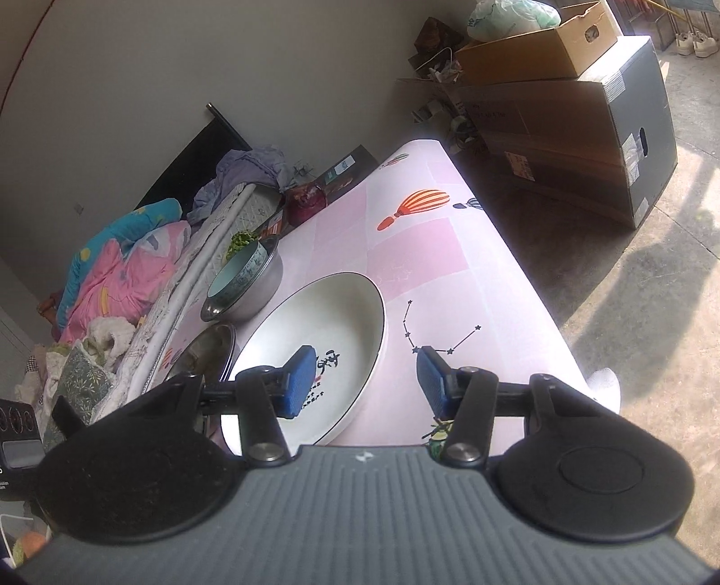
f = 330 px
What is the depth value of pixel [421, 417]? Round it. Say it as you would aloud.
Eight inches
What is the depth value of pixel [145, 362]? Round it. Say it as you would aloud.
Twenty-seven inches
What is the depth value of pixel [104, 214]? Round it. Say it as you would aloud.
Eighty inches
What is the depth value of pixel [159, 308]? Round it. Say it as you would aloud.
Thirty-three inches
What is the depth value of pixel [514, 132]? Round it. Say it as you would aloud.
Thirty-four inches
